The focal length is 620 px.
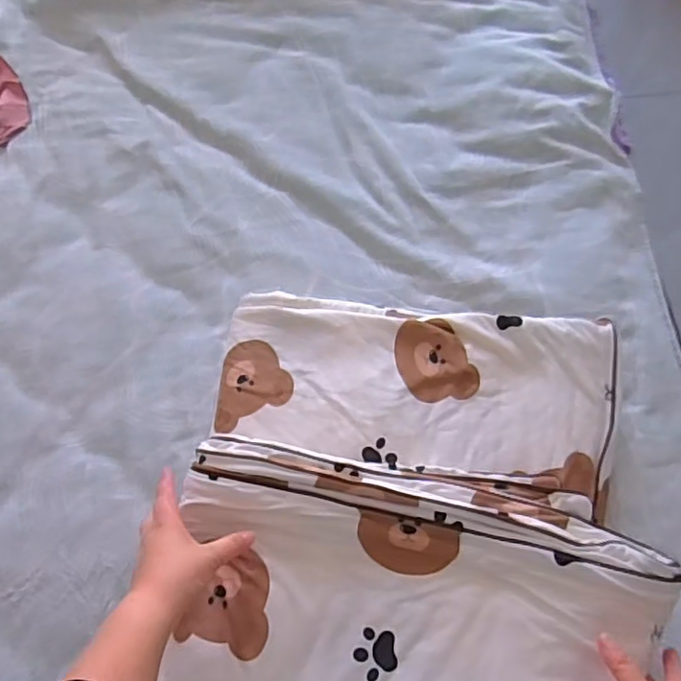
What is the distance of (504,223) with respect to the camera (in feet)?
2.796

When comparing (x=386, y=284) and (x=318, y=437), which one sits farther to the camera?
(x=386, y=284)

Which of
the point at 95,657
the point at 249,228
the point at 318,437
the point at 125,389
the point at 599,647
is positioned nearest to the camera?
the point at 95,657

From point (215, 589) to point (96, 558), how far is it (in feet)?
0.642

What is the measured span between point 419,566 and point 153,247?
1.780 ft

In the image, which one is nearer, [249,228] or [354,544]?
[354,544]

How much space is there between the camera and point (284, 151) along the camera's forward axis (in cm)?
90.6

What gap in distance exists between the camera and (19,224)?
855 mm

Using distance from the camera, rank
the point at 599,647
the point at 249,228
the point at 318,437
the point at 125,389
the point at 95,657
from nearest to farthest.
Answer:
the point at 95,657 → the point at 599,647 → the point at 318,437 → the point at 125,389 → the point at 249,228

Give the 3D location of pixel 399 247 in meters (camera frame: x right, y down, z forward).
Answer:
(0.076, -0.122, 0.840)

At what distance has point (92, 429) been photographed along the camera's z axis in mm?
753

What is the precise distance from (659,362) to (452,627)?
447 millimetres

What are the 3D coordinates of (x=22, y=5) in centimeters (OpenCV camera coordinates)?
(-51.9, -54.0, 99.7)

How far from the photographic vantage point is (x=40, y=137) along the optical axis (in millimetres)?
919

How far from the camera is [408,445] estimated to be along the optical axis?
67.9cm

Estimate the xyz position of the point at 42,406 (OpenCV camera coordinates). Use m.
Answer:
(-0.381, 0.085, 0.762)

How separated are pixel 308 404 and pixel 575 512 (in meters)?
0.302

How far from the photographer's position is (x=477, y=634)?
567mm

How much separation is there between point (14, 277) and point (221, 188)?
0.308m

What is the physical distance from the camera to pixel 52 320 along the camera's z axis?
2.632 feet

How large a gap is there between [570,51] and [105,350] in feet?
2.720

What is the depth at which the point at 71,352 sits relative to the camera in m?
0.787

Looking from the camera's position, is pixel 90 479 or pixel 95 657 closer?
pixel 95 657
